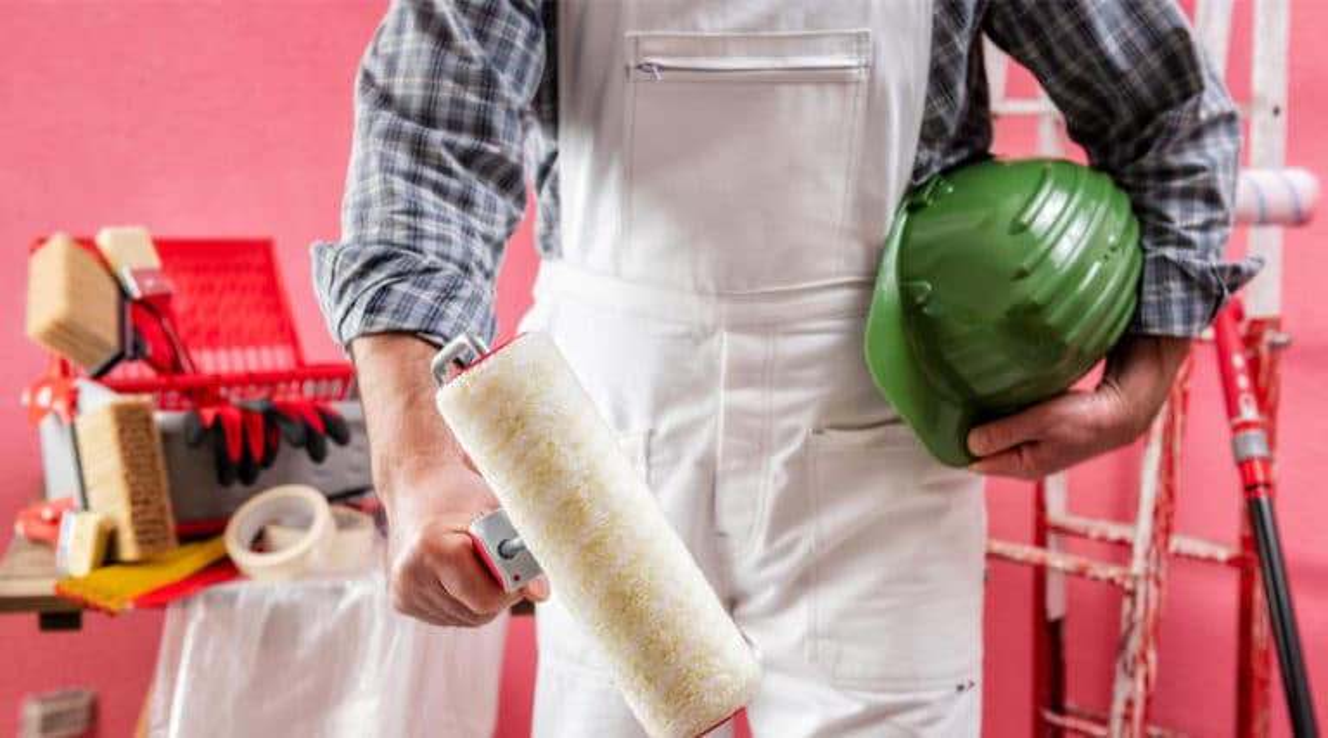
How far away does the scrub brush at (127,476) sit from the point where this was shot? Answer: 2.05m
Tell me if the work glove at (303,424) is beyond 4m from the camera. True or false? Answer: False
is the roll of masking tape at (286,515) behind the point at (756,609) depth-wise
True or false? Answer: True
